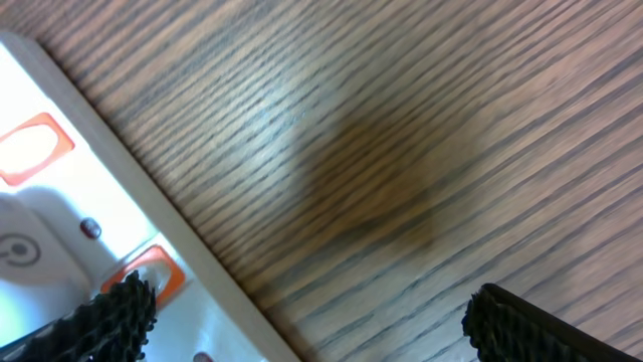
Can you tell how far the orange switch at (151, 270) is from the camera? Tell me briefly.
10.4 centimeters from the camera.
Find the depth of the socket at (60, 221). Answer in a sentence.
I'd say 9.9 centimeters.
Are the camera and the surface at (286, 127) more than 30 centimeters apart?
no
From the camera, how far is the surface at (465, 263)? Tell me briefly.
Maybe 12.1 centimeters.
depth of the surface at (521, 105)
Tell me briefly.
About 11.4 centimeters from the camera.
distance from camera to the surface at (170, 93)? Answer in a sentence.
Its depth is about 11.9 centimeters.
